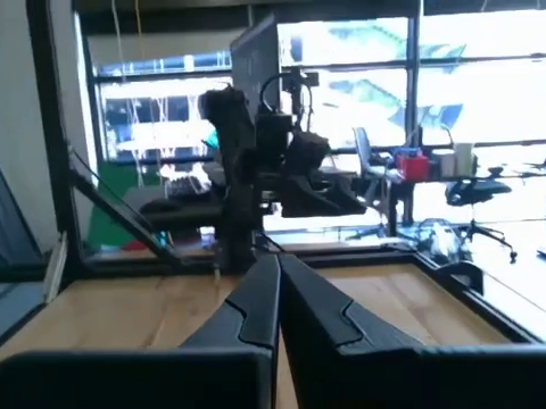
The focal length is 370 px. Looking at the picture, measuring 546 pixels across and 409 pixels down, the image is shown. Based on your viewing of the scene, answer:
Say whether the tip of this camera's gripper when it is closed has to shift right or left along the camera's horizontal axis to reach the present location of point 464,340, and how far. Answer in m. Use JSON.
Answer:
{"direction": "right", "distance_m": 0.260}

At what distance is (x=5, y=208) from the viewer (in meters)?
2.645

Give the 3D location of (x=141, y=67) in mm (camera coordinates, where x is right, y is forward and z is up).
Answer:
(-1187, 3247, 1235)

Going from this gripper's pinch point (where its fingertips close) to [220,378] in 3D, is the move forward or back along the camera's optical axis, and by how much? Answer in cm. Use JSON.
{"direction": "back", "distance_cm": 7.4}

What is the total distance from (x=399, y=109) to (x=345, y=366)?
12.418 feet

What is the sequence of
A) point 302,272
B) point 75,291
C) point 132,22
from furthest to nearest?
point 132,22, point 75,291, point 302,272

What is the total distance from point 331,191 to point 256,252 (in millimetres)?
323

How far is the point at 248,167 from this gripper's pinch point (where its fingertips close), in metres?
0.513

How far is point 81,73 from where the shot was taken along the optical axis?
3102 mm

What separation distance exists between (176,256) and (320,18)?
126.82 inches

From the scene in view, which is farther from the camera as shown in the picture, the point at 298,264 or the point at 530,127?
the point at 530,127

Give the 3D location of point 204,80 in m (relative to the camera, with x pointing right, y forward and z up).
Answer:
(-0.627, 3.305, 1.125)

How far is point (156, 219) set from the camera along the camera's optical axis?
1.028 meters

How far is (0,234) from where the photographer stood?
2.520 m

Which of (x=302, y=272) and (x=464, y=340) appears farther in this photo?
(x=464, y=340)

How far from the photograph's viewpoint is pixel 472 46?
11.458 ft

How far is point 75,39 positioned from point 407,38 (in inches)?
116.02

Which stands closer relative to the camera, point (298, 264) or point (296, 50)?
point (298, 264)

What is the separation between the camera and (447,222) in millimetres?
3412

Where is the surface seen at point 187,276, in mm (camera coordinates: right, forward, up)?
(-182, 767, -152)

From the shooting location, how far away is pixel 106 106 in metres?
3.282

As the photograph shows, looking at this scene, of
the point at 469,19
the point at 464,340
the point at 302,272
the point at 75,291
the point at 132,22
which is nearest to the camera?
the point at 302,272

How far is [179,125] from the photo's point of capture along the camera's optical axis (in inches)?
132.06

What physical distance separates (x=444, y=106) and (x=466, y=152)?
133.1 cm

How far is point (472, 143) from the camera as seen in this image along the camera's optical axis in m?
2.401

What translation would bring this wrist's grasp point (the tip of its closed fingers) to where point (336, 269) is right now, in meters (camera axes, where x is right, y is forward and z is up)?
(0.128, 0.677, -0.118)

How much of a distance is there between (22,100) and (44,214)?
2.957 ft
